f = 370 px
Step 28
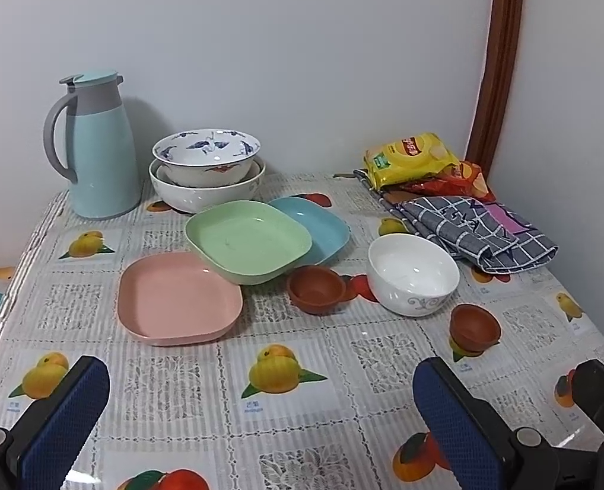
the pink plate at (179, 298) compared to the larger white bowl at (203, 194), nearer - the pink plate
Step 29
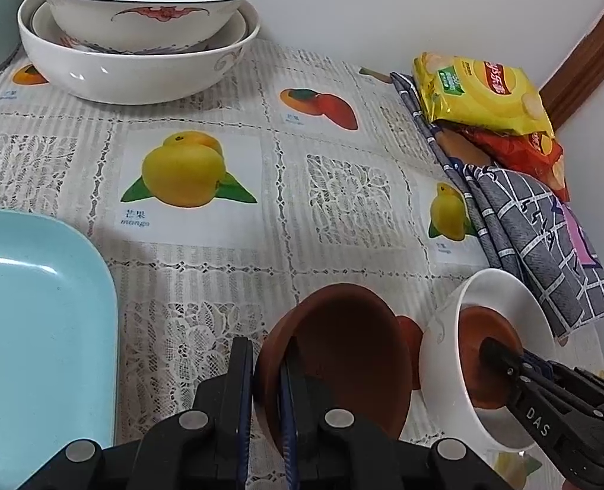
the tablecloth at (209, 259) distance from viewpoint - 0.206 m
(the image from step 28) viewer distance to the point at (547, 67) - 0.602 m
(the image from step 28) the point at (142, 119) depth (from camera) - 0.604 m
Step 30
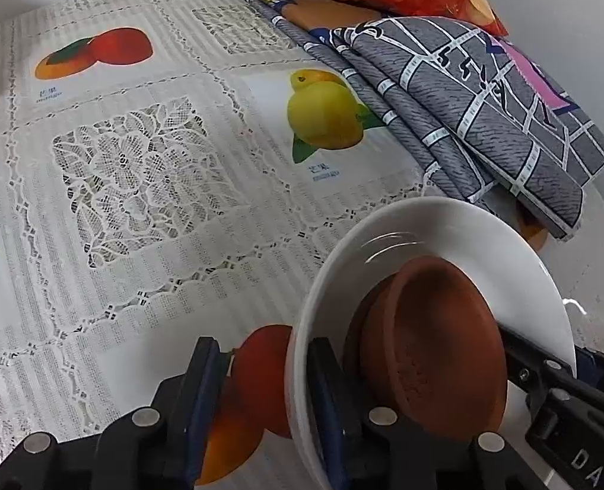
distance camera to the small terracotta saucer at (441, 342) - 0.129 m
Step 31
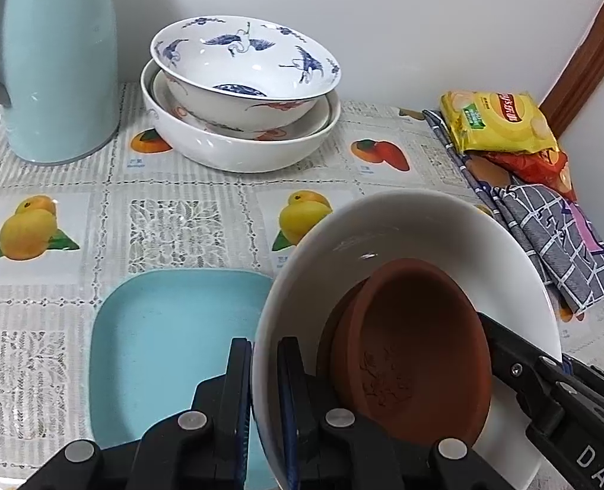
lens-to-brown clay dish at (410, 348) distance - 0.132 m
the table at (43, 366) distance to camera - 0.190 m
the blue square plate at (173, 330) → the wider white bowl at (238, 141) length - 0.146 m
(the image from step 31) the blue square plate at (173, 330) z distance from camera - 0.225 m
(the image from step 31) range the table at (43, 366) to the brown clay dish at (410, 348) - 0.225 m
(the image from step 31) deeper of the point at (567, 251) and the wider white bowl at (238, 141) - the point at (567, 251)
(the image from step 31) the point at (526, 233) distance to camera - 0.390 m
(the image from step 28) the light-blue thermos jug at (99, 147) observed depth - 0.479 m
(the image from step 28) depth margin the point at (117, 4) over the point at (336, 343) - 0.078 m
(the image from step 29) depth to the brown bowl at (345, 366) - 0.131 m
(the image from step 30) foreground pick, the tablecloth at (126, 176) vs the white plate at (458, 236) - the white plate
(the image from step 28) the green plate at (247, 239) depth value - 0.474 m
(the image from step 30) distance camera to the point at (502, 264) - 0.134 m
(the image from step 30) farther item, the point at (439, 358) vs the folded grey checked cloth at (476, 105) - the folded grey checked cloth at (476, 105)
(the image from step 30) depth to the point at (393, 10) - 0.294 m
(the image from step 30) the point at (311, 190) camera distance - 0.185 m
